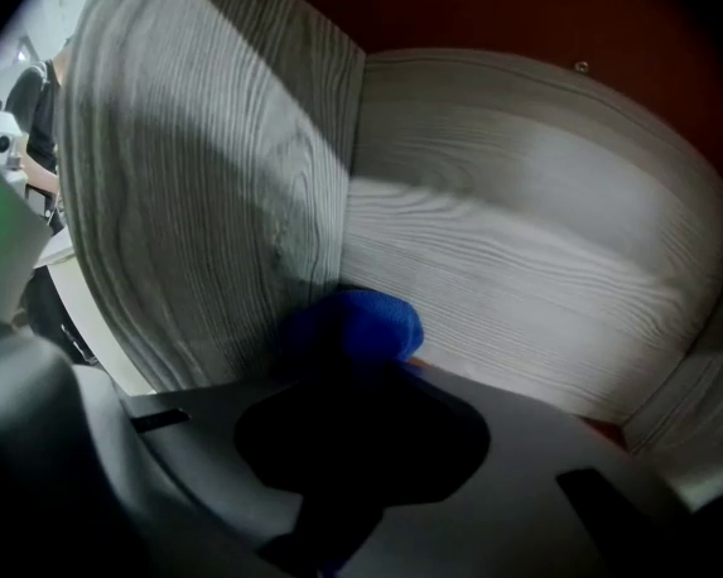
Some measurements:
Using depth, how far is pixel 252,202 from pixel 519,314 in m? Leave out the unit.
0.160
Locate the back wall and estimate the distance from the camera (m).
535,242, 0.077 m
What is the distance between pixel 236,279 and pixel 285,136, measured point to point in m? Leave out the unit.
0.076
Work out which of pixel 282,313 and the side panel seen at 208,206 is closer to the camera.
side panel seen at 208,206
